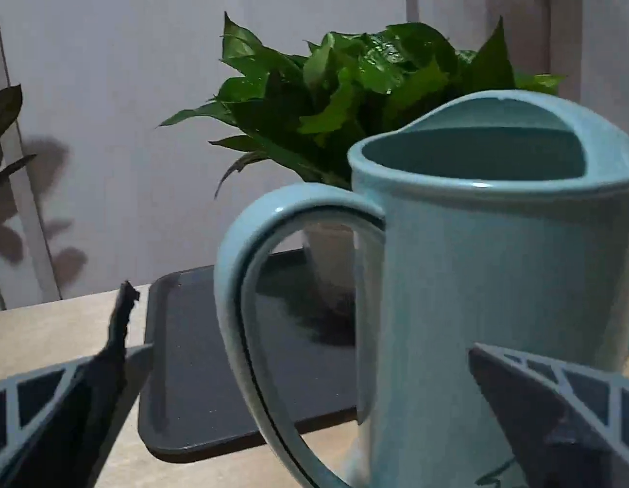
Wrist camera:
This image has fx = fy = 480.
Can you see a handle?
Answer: Yes.
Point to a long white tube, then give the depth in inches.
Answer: Not in the image.
